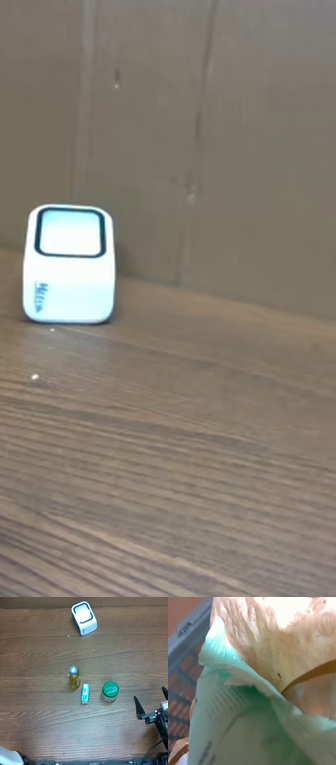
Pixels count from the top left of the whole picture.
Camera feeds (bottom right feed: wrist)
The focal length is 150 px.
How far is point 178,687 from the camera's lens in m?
0.277

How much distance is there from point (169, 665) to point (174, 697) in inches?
2.73

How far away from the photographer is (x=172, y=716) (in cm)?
30.2

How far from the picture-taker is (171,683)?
0.850 feet

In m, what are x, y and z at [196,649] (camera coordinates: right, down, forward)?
(-0.092, -0.052, 0.266)

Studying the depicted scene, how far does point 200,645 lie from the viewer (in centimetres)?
26.9

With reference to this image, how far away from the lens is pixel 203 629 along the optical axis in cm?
25.7

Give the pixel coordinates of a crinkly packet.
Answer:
(275,685)

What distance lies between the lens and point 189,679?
0.289 metres

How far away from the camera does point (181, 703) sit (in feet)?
0.996

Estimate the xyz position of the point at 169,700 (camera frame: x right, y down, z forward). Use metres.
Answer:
(-0.137, 0.033, 0.272)

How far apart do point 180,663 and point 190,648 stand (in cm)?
2.8

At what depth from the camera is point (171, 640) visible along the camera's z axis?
23.1cm
